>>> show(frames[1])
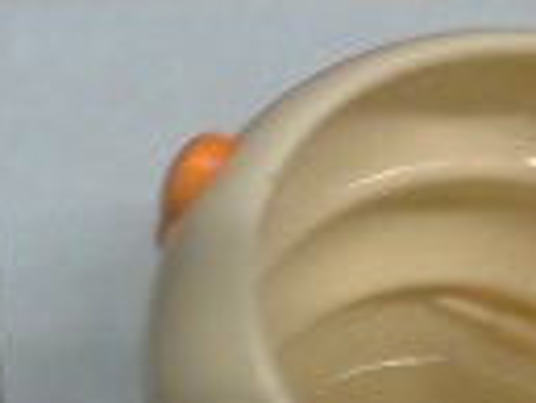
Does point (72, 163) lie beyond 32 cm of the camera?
no

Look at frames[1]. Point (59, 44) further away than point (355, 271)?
yes

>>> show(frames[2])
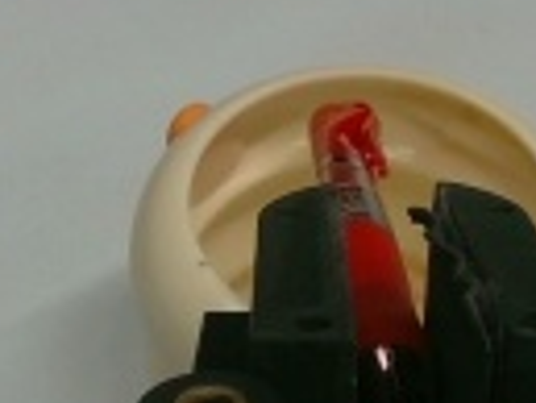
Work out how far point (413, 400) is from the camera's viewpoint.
approx. 9.1 cm

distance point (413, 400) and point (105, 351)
approx. 20.1 cm

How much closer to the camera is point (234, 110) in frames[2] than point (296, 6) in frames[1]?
7.8 cm

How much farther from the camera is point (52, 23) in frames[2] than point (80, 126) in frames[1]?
13.9 cm

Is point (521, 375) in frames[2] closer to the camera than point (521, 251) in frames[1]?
yes

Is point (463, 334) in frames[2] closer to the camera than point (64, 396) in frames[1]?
yes

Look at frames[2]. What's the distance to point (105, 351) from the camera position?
approx. 28.0 cm

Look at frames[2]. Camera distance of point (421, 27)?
approx. 38.7 cm

